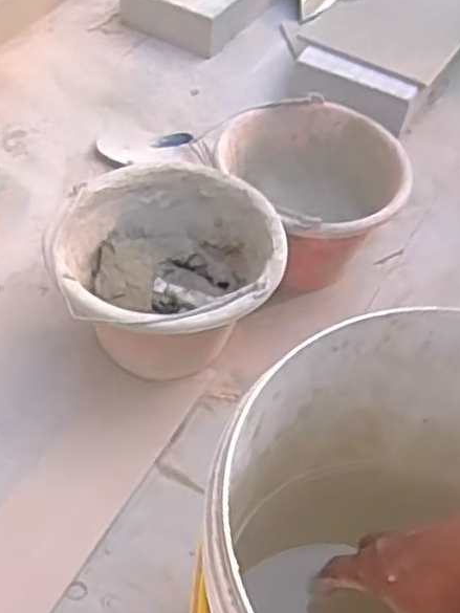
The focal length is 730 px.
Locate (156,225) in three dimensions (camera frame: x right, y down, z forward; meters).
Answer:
(-0.089, -0.096, 0.883)

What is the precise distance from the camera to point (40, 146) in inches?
43.76

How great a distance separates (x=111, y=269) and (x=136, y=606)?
0.364 meters

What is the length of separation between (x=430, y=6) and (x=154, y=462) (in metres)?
1.000

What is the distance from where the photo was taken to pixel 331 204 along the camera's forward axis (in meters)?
0.994

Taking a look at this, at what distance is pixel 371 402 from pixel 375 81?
721mm

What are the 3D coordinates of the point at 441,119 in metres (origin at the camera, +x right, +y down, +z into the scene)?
(0.334, -0.294, 1.209)

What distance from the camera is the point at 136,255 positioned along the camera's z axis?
833mm

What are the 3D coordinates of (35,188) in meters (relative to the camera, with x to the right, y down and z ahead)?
(-0.284, -0.171, 1.057)

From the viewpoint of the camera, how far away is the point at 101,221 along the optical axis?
2.754 ft

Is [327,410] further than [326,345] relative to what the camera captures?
Yes

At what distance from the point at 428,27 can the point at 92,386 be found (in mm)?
883

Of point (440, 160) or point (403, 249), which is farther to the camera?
point (440, 160)

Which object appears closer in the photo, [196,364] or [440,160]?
[196,364]

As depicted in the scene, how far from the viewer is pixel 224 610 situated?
0.363 m

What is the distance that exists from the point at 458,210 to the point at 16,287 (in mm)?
642

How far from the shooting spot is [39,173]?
42.23 inches

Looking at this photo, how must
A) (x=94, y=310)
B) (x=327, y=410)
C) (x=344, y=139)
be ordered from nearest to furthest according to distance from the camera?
(x=327, y=410), (x=94, y=310), (x=344, y=139)

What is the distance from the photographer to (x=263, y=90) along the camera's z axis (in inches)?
49.08

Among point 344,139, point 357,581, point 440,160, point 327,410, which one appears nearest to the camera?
point 357,581

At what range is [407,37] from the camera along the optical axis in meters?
1.286

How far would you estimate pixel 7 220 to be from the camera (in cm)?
101.0

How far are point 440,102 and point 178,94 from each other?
42.6 centimetres
